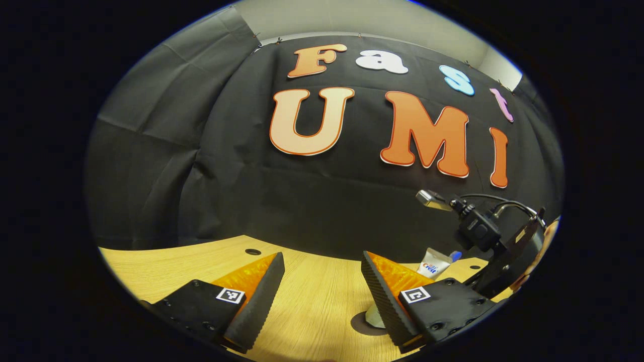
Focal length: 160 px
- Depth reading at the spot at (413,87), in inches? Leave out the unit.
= 18.2
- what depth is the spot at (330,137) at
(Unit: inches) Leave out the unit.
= 20.3
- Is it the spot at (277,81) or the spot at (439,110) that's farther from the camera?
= spot at (277,81)
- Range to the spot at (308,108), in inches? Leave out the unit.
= 21.2
